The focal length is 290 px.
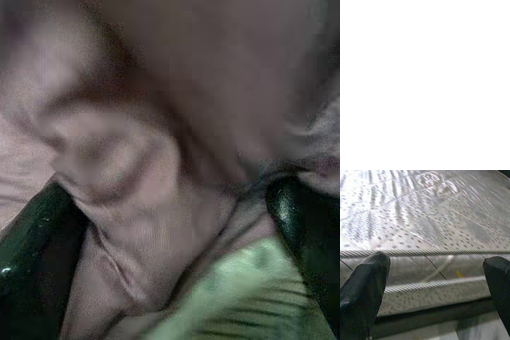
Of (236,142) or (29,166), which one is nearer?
(236,142)

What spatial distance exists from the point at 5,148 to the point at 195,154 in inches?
2.64

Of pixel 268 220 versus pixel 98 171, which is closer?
pixel 98 171

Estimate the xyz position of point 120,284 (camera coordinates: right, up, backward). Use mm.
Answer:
(-14, -32, -79)

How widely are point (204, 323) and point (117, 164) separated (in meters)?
0.057

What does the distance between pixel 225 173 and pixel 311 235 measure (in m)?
0.031

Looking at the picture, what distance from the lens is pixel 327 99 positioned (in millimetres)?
61

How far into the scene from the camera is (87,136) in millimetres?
58

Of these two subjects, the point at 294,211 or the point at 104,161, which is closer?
the point at 104,161

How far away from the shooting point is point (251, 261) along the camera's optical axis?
8.9cm

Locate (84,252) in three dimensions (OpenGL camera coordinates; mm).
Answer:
(-25, -24, -83)

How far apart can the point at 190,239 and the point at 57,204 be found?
3.4cm

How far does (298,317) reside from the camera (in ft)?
0.262

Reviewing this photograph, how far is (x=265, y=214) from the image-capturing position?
0.324 feet

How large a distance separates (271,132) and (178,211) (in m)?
0.028

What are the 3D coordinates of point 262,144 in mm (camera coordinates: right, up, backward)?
(22, 6, -69)

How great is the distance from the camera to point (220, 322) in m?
0.082

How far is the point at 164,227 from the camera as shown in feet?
0.229

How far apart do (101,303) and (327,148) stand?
71 millimetres

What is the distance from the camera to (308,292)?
88 millimetres

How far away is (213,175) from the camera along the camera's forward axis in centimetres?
7.5
